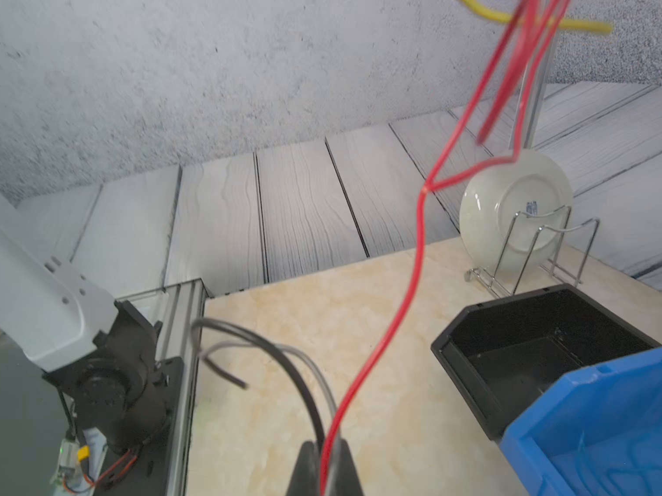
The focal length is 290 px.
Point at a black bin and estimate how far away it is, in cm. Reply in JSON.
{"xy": [518, 341], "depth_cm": 37.5}
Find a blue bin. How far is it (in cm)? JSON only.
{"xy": [628, 446], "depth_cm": 27.6}
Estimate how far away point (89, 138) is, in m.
0.462
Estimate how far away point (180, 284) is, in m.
0.562
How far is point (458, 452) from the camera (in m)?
0.296
